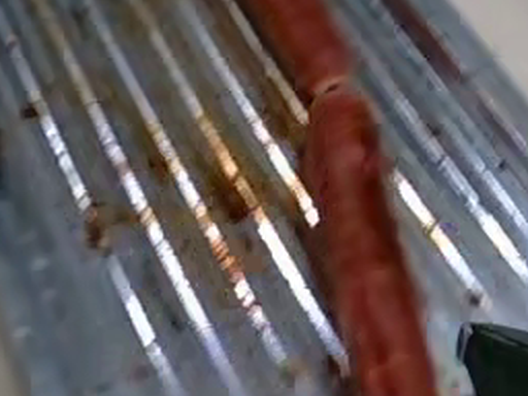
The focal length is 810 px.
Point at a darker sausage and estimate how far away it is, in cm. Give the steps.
Location: (368, 269)
Edges: (327, 289), (407, 272)
Span in pixels = √((407 − 327)² + (289 − 272)²) = 82 px
Physical span ≈ 1.7 cm
Distance from the camera = focal length × physical span ÷ span in pixels = 810 × 1.7 ÷ 82 = 16.8 cm
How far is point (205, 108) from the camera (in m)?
0.207
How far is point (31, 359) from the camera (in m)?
0.173
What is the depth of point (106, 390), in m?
0.172
